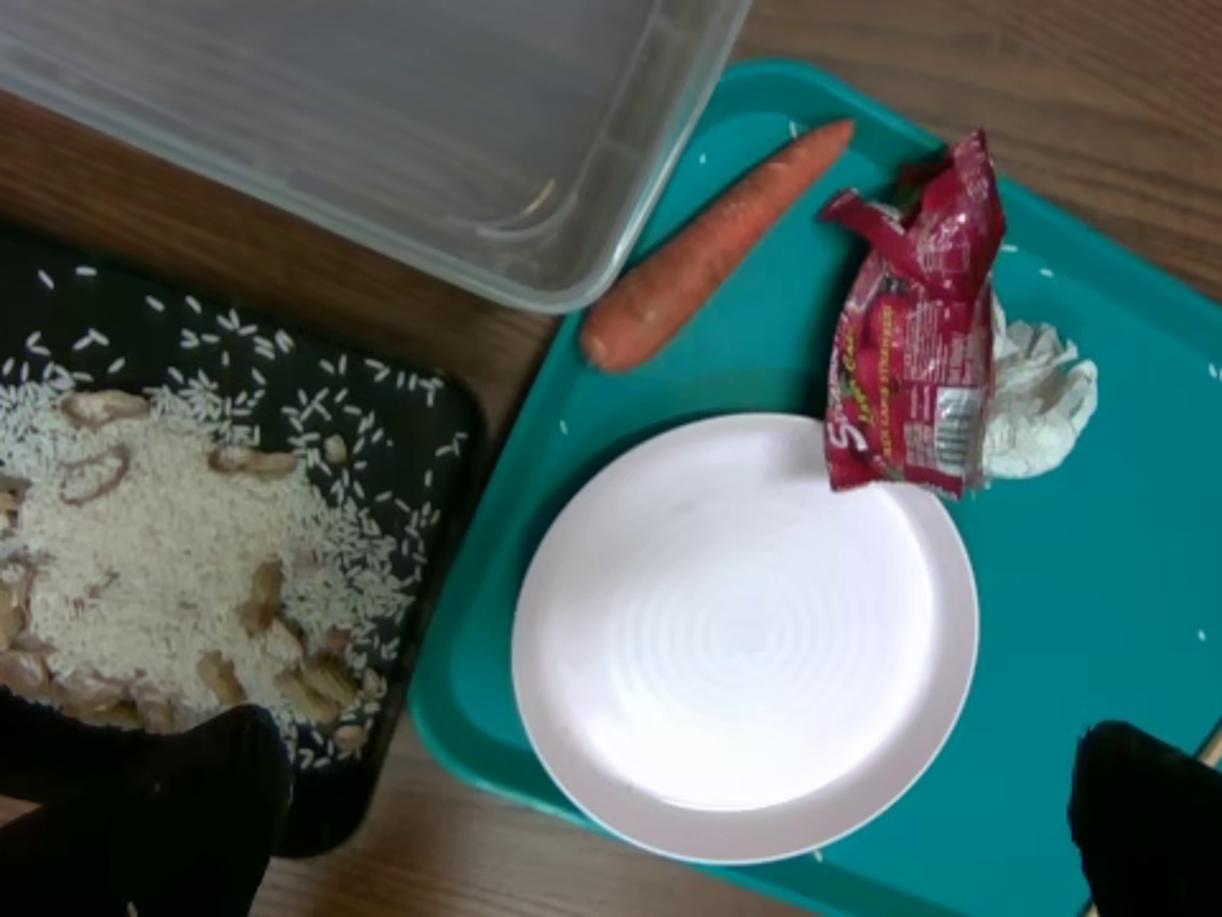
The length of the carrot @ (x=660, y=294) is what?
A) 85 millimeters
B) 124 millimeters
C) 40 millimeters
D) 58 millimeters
B) 124 millimeters
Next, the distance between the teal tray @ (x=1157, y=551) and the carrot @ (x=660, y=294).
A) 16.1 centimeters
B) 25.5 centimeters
B) 25.5 centimeters
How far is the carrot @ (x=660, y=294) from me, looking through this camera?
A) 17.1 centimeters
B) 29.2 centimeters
B) 29.2 centimeters
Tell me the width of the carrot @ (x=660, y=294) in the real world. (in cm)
2.3 centimeters
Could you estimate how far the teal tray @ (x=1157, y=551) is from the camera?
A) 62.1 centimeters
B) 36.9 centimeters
B) 36.9 centimeters
